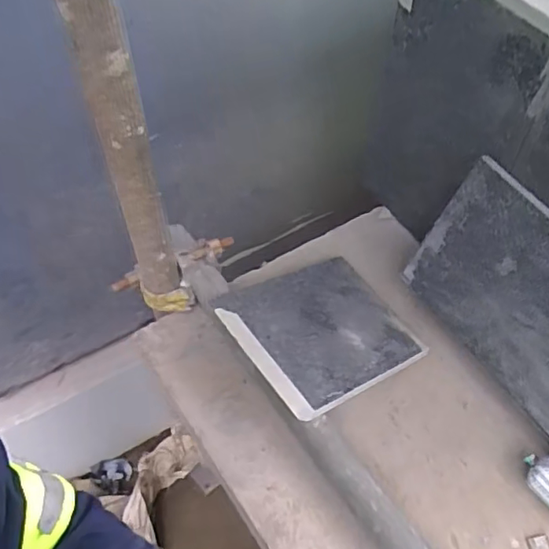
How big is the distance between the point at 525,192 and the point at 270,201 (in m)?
0.67

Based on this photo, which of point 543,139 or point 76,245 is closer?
point 543,139

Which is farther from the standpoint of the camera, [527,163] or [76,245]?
[76,245]

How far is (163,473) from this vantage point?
4.541 ft

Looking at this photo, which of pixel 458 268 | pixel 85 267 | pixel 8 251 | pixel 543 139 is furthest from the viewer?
pixel 85 267

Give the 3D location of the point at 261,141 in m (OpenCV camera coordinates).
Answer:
(-0.024, -0.275, 1.215)

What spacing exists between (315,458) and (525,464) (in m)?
0.27

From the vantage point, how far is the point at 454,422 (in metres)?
0.70

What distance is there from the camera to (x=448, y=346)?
0.74 m

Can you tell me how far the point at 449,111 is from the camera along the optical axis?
748 mm

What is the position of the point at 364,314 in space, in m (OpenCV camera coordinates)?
(0.128, 0.057, 0.774)

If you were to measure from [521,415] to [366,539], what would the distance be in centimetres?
26.2

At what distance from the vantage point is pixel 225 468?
68.0 cm

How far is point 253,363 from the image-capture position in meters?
0.69

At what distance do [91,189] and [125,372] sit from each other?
428 millimetres

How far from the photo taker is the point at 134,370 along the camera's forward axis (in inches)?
45.65

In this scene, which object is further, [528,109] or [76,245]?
[76,245]

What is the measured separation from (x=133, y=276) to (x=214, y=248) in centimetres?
12.1

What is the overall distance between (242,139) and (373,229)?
15.58 inches

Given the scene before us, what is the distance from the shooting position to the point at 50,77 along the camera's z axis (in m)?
0.74

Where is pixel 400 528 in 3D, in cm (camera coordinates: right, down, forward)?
(13.9, 27.9, 57.4)

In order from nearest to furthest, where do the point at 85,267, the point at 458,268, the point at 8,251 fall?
the point at 458,268 < the point at 8,251 < the point at 85,267

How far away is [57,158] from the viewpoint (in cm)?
84.3
